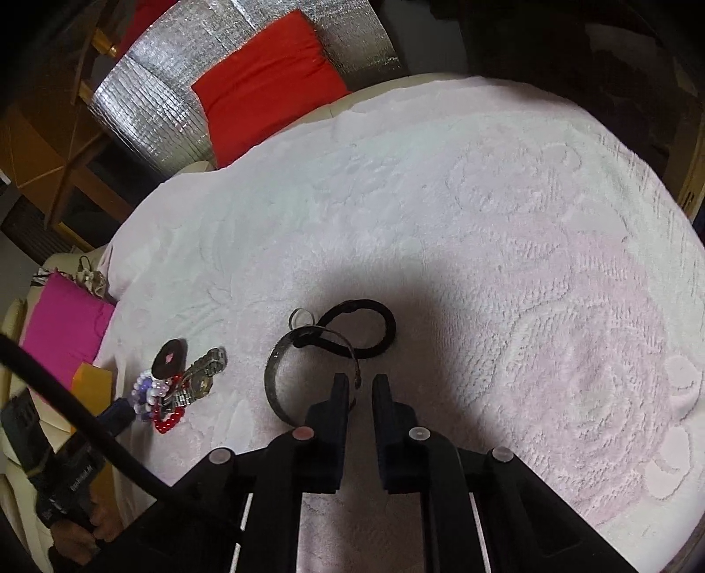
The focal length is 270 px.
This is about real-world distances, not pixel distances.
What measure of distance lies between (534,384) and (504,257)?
0.074 metres

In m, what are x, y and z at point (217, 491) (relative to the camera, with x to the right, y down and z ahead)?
(-0.036, 0.047, 0.052)

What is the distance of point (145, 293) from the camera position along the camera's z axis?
14.62 inches

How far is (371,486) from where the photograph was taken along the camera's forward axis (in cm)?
11.5

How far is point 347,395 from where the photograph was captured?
0.339 ft

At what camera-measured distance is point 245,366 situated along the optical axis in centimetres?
18.3

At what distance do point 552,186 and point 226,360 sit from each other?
27.8 cm

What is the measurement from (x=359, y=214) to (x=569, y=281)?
6.13 inches

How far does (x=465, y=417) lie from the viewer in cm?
11.4

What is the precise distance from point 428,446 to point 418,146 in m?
0.242

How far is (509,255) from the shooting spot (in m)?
0.137

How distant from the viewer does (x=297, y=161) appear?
29.6cm

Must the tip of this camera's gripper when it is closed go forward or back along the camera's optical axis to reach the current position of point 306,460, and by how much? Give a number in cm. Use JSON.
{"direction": "back", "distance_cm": 5.8}

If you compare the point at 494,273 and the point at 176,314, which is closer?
the point at 494,273

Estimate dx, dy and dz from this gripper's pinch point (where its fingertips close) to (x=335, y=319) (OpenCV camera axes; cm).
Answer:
(-1.5, -3.1, 4.1)

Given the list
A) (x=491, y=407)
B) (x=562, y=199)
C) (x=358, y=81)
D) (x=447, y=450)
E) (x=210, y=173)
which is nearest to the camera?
(x=447, y=450)

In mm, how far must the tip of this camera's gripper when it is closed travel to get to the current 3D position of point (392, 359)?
25

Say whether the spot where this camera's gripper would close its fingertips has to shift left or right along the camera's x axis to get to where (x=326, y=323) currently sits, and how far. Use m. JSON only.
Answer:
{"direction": "left", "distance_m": 0.020}

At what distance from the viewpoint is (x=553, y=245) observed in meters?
0.127

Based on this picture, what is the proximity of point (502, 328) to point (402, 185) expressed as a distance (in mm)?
137

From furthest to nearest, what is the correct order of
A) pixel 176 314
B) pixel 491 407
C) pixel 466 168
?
pixel 176 314 > pixel 466 168 > pixel 491 407

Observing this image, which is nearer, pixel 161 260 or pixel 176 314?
pixel 176 314

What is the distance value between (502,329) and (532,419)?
0.159ft

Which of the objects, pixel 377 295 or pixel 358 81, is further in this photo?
pixel 358 81

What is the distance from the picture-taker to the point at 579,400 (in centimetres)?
9.2

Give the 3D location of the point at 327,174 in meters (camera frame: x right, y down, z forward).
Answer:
(-0.030, -0.138, 0.249)

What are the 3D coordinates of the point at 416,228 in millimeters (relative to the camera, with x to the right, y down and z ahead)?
(40, -56, 175)
